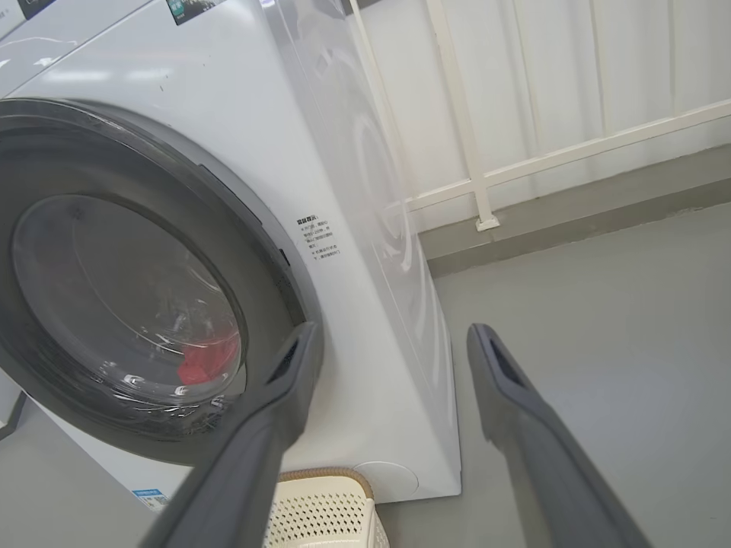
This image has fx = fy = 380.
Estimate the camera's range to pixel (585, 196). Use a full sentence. Pixel (585, 196) appears at a camera distance of 43.2 in.
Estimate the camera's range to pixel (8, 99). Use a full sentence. Pixel (8, 99) appears at a camera distance of 12.6 in.
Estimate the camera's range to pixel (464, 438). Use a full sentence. Pixel (464, 438) appears at a camera distance of 25.4 in.
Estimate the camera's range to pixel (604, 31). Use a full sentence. Pixel (604, 31) appears at a camera distance of 37.2 in.
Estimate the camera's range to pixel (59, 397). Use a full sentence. Pixel (59, 397) appears at a camera distance of 20.3 in.
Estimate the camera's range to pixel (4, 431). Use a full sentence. Pixel (4, 431) appears at a camera distance of 55.5 in.
